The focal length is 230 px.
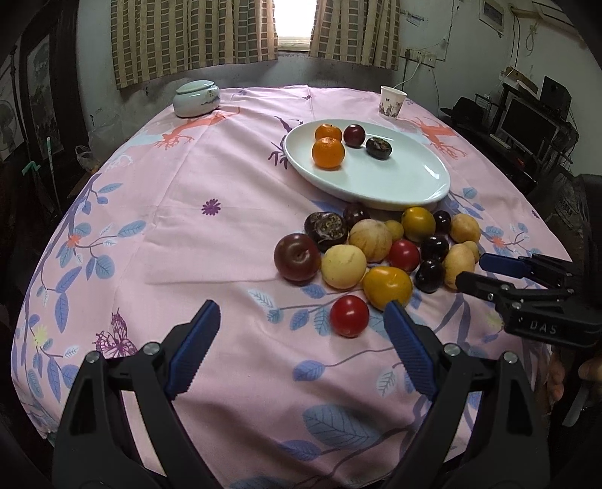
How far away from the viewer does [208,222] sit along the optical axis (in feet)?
0.80

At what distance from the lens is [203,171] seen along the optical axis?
0.31 meters

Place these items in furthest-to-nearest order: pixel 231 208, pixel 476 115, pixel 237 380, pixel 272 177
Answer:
pixel 476 115, pixel 272 177, pixel 231 208, pixel 237 380

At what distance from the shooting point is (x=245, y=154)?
1.139 ft

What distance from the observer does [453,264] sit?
0.18 metres

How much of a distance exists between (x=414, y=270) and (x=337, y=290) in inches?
3.26

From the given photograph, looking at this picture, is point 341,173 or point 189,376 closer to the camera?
point 189,376

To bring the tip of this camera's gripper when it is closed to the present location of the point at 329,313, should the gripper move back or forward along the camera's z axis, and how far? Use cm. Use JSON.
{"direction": "forward", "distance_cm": 4.9}

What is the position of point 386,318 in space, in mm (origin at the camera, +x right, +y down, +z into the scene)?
(44, 41, 109)

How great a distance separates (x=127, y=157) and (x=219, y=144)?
8.08 inches

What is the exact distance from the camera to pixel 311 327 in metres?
0.17

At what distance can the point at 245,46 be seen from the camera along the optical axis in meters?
0.78

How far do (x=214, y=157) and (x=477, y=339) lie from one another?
16.69 inches

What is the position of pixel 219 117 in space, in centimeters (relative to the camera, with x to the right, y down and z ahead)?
(-19.0, -28.4, 46.4)

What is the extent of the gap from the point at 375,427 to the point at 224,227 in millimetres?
231

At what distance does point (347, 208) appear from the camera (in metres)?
0.24

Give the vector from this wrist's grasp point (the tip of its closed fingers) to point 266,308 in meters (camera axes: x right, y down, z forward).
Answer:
(-0.028, 0.022, 0.049)

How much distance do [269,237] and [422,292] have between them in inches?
6.29

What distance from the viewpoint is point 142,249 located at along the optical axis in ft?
0.69

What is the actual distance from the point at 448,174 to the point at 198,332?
1.178 ft

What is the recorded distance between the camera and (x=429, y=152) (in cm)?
33.6

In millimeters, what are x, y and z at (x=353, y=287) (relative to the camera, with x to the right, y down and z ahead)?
(45, 42, 195)

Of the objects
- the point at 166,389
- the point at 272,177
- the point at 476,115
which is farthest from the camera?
the point at 476,115

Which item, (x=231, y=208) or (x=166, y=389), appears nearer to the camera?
(x=166, y=389)

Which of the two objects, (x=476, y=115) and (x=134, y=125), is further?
(x=134, y=125)

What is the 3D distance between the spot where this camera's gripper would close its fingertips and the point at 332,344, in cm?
6.0

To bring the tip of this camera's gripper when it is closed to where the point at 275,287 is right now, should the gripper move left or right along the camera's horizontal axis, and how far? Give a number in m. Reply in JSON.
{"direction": "left", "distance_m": 0.021}
